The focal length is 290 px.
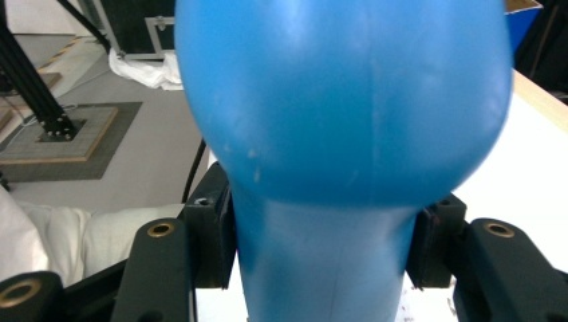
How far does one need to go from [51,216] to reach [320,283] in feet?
1.667

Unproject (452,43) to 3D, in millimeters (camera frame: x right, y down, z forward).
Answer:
(24, -17, 41)

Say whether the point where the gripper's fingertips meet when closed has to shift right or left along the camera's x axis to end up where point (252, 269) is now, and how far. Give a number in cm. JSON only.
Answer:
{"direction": "left", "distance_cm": 1.7}

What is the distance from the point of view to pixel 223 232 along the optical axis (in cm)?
7.2

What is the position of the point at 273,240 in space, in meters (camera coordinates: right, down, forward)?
(-0.002, 0.017, 0.063)

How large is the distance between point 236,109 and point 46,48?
9.950 ft

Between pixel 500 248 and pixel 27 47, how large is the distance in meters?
3.184

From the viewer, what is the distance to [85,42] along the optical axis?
7.700 feet

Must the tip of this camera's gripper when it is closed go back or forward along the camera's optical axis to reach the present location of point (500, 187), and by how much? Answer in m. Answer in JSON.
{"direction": "forward", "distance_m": 0.233}

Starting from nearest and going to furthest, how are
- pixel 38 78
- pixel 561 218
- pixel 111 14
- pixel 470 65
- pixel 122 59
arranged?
pixel 470 65 → pixel 561 218 → pixel 38 78 → pixel 111 14 → pixel 122 59

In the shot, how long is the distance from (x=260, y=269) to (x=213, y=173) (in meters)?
0.032

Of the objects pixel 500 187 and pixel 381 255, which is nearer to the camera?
pixel 381 255

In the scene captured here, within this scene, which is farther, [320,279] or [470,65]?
[320,279]

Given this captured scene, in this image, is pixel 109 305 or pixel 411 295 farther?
pixel 411 295

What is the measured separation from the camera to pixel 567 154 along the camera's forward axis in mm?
384

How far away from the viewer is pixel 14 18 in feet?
7.815

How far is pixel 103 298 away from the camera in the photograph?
0.063 m

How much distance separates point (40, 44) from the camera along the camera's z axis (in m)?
2.336

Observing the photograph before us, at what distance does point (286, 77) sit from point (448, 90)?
0.024 meters

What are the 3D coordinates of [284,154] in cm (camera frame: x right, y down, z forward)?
(0.0, -0.1, 4.5)

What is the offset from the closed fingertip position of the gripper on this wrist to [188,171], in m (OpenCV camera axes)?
(-0.428, 0.040, 1.169)

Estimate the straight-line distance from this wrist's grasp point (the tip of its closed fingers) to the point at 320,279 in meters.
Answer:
0.049

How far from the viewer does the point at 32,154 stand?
1.353m

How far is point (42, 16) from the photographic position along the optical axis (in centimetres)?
237.6

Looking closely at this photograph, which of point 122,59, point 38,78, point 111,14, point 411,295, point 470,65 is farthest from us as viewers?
point 122,59

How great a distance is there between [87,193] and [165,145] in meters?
0.381

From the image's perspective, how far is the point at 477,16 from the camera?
0.042m
